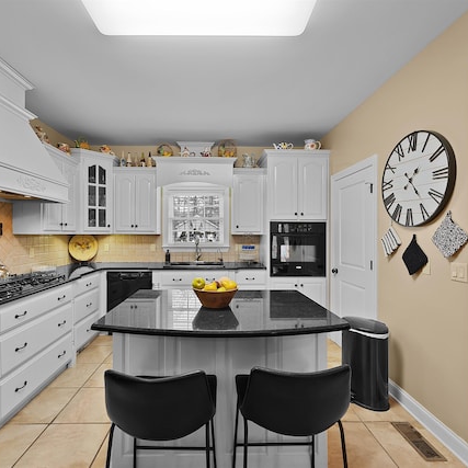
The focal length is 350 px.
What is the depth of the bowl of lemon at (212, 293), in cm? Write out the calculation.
Endpoints: (192, 289), (237, 289)
Physical span ~ 26.7 cm
Apparent span = 237 - 192 = 45 px
Distance = focal length * physical span / apparent span = 350 * 26.7 / 45 = 207.7 cm
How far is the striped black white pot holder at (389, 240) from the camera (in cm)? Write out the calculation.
Endpoints: (389, 226), (389, 256)
Physical span ~ 25.0 cm
Apparent span = 256 - 226 = 30 px
Distance = focal length * physical span / apparent span = 350 * 25.0 / 30 = 291.7 cm
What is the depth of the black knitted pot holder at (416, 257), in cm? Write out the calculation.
Endpoints: (412, 235), (427, 264)
Physical span ~ 23.9 cm
Apparent span = sqrt((427 - 412)**2 + (264 - 235)**2) = 33 px
Distance = focal length * physical span / apparent span = 350 * 23.9 / 33 = 253.5 cm
